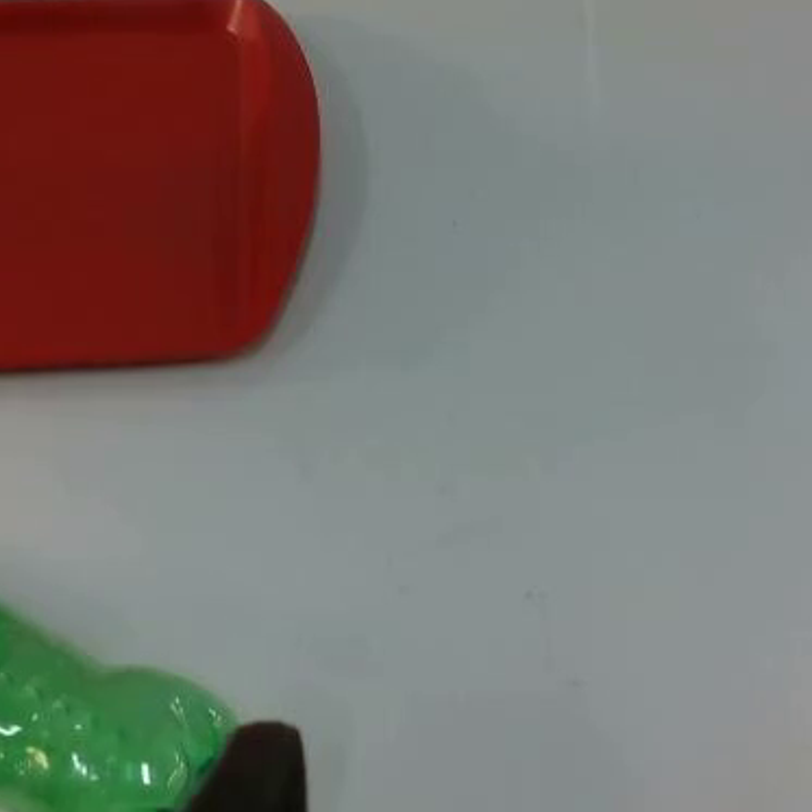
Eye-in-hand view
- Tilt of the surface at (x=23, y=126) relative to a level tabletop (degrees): 0
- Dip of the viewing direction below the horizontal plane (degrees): 48
